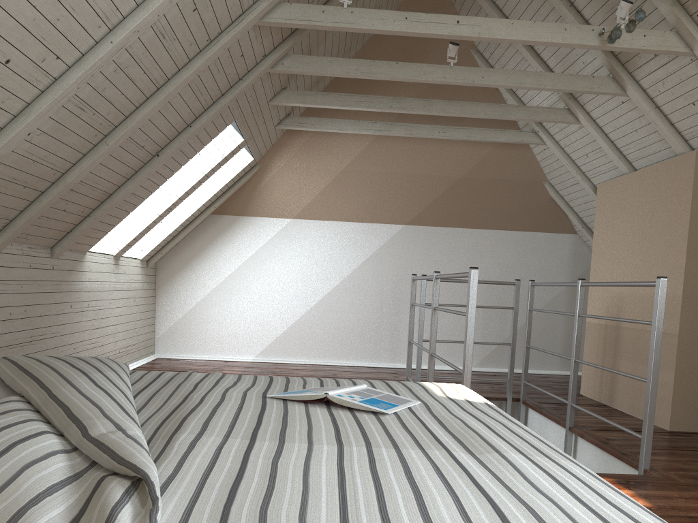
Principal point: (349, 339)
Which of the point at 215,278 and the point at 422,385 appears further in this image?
the point at 215,278

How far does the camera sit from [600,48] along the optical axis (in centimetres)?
278

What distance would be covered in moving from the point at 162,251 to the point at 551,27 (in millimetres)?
3439

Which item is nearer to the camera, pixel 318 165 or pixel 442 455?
pixel 442 455

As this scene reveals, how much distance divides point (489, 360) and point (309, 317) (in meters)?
1.70

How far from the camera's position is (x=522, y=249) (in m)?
5.46

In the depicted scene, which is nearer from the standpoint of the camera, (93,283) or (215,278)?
(93,283)

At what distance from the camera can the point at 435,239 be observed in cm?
541

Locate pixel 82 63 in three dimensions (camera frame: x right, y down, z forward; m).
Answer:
(-0.89, -0.92, 2.01)

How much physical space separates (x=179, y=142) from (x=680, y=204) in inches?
109

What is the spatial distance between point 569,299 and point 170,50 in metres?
4.23

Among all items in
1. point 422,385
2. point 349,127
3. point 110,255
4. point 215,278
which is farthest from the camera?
point 215,278

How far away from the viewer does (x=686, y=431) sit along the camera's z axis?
3.36m

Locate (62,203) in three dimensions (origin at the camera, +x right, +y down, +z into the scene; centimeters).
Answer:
(-136, -65, 285)

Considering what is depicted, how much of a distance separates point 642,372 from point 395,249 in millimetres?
2443

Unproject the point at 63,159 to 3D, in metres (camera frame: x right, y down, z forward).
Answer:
(-1.19, -0.75, 2.50)

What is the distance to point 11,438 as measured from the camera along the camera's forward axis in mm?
790

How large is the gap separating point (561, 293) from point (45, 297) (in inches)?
168

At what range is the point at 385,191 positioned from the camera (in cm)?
516

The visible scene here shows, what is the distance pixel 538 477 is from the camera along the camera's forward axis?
858 millimetres

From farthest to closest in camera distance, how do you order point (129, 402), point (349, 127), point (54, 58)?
point (349, 127) → point (54, 58) → point (129, 402)

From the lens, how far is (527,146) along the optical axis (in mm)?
4911

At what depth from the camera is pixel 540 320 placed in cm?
553
